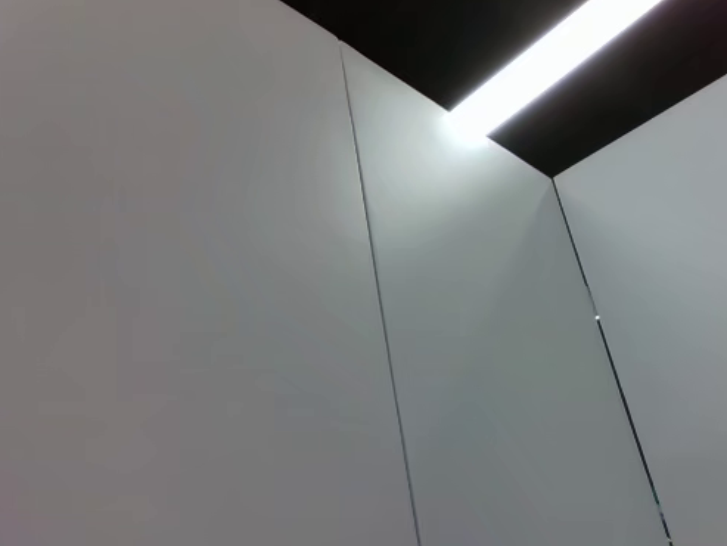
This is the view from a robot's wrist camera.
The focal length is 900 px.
Depth to the spot at pixel (x=233, y=37), please. About 83.5 cm from the camera.
Depth to the spot at pixel (x=463, y=195), please. About 107.0 cm from the camera.
Depth to the spot at pixel (x=394, y=468), please. About 70.0 cm from the camera.
Depth to the spot at pixel (x=252, y=387), please. About 62.0 cm from the camera.
